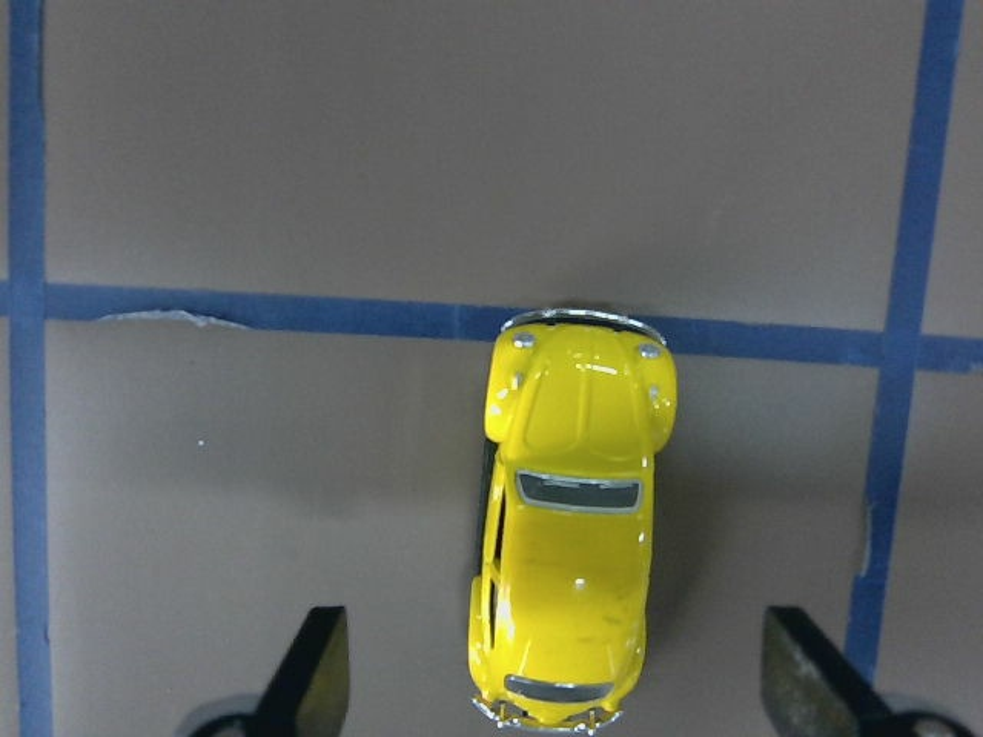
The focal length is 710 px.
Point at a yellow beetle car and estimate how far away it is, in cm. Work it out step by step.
Location: (570, 524)
Edges: (483, 512), (652, 527)
Apparent size = sqrt((652 - 483)^2 + (527 - 512)^2) = 170 px
True size ≈ 4.3 cm
Depth = focal length * true size / apparent size = 710 * 4.3 / 170 = 18.0 cm
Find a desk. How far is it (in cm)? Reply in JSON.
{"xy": [306, 169], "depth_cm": 19.3}
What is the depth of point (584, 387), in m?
0.171
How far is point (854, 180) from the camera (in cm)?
19.3
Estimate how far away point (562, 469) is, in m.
0.171
